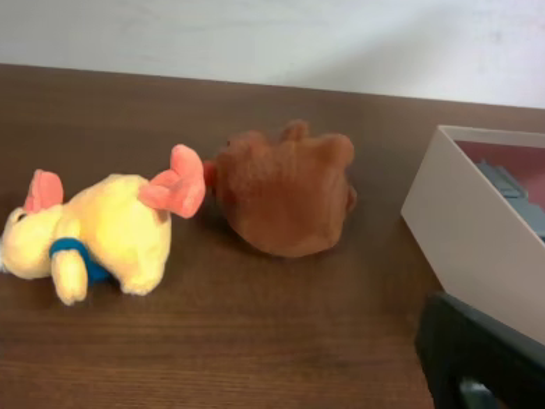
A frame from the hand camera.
does the gripper need to shift left to line up with the brown plush toy
Return a boolean.
Answer:
false
What's the range from the camera to the brown plush toy (centimeters)?
Answer:
32.6 centimeters
